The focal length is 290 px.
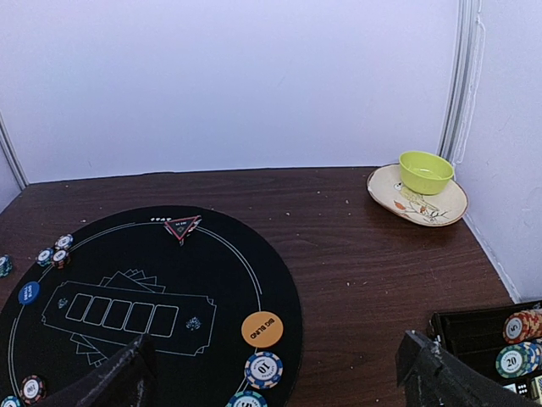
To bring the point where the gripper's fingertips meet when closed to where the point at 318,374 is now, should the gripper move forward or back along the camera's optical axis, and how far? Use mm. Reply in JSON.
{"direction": "forward", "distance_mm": 174}

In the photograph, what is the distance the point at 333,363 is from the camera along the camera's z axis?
27.6 centimetres

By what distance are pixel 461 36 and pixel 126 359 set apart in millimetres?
677

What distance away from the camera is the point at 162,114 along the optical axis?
1.848ft

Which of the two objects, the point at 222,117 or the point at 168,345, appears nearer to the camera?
the point at 168,345

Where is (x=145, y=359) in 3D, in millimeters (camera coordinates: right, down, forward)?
(-46, 55, 83)

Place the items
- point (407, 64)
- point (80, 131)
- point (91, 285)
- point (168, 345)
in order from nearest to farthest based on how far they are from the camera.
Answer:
1. point (168, 345)
2. point (91, 285)
3. point (407, 64)
4. point (80, 131)

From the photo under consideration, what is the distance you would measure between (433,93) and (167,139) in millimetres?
587

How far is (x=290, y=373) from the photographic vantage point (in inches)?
10.47

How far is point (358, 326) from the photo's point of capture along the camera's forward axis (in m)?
0.31

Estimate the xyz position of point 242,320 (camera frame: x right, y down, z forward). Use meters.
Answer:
(-0.039, 0.143, 0.324)

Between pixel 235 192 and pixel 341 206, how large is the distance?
0.662 ft

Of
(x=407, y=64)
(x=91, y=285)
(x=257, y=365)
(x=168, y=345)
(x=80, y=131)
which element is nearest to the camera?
(x=257, y=365)

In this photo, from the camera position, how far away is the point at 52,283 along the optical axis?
14.15 inches

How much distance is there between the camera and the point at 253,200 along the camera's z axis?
0.53 metres

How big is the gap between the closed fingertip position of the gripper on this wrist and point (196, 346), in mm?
250

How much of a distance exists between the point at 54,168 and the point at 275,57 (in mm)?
660

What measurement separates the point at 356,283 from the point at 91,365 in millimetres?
359

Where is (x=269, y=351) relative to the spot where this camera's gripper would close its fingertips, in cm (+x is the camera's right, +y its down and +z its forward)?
(-0.8, 11.2, 19.8)

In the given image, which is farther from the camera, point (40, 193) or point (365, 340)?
point (40, 193)

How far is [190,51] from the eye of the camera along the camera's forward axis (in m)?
0.49

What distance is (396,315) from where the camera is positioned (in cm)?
31.7

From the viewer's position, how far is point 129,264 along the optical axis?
400mm

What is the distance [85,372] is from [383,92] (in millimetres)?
678

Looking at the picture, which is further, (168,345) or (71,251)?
(71,251)

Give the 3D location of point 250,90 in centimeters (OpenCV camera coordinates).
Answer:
(-4.9, -21.8, 53.6)

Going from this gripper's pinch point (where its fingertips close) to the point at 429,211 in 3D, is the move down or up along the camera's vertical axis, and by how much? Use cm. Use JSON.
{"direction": "up", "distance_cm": 3.6}
